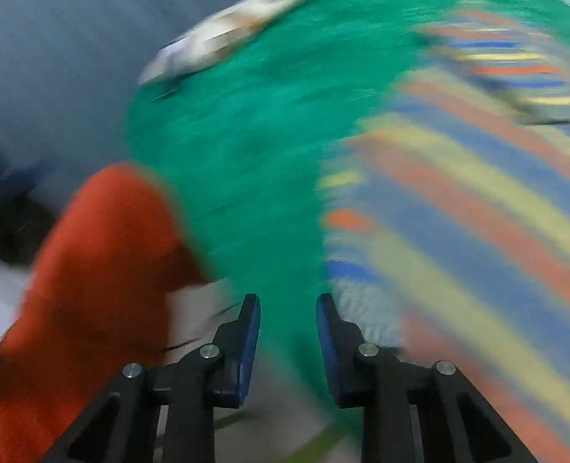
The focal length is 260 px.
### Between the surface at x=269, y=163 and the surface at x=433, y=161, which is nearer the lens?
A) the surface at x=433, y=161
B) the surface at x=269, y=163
A)

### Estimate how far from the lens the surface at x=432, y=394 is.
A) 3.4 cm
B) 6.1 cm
B)

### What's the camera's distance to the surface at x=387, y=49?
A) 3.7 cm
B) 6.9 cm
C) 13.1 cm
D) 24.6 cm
D)

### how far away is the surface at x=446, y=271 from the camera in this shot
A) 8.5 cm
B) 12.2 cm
B)

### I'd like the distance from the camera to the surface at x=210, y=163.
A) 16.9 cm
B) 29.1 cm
B)

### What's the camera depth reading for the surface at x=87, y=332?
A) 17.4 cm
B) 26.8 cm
A)

